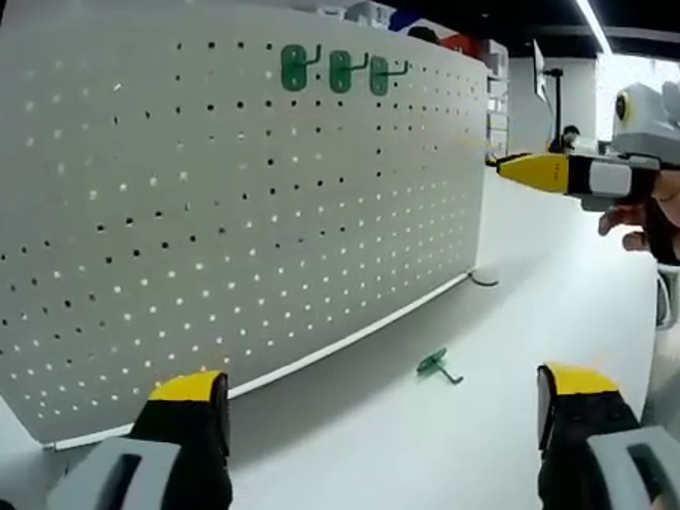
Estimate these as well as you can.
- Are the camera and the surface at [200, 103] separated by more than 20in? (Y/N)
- N
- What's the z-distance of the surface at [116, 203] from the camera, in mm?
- 198mm
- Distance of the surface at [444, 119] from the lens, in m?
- 0.384m
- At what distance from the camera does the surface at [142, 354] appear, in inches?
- 9.5in
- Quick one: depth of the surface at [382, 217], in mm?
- 369mm
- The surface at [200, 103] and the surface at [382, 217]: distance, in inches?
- 9.3in
